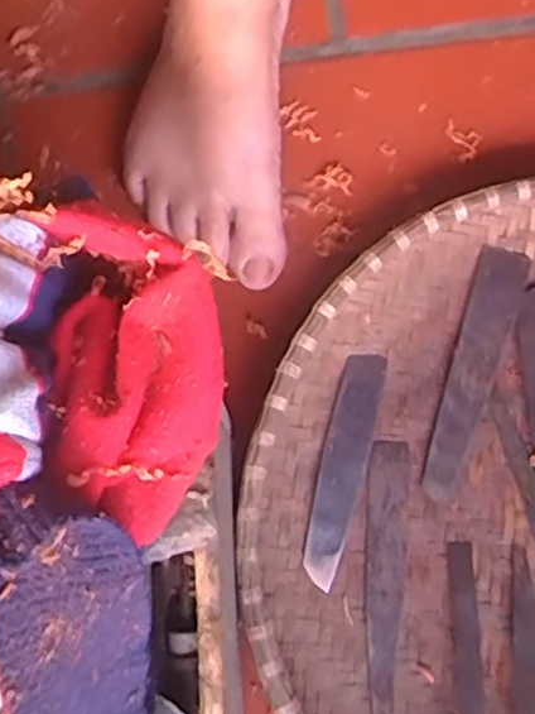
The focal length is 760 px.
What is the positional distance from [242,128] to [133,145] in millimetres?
64

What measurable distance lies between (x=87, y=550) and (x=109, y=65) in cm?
30.2

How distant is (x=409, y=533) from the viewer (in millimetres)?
369

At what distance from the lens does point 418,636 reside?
35.5 cm

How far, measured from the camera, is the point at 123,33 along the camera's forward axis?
43.2 centimetres

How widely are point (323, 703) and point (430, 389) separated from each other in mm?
154

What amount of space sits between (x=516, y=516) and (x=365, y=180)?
0.189 meters

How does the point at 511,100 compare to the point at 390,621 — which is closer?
the point at 390,621

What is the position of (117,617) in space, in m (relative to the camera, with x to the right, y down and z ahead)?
(-0.046, 0.080, 0.238)

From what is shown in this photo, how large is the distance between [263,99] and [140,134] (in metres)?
0.068

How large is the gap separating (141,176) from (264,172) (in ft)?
0.218

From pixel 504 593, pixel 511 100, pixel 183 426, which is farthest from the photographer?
pixel 511 100

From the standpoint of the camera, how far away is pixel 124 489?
9.25 inches

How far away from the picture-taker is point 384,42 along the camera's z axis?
0.428m

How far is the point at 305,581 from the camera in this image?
363mm

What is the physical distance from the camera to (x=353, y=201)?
1.334 ft

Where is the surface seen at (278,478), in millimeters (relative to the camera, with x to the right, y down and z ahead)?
(5, 58, 368)

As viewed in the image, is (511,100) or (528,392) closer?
(528,392)

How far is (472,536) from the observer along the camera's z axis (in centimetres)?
36.7

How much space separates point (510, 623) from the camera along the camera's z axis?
35.3cm

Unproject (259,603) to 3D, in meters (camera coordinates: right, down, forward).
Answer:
(-0.004, 0.108, 0.340)

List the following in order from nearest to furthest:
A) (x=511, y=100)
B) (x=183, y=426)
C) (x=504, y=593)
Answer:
(x=183, y=426), (x=504, y=593), (x=511, y=100)

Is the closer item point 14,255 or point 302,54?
point 14,255
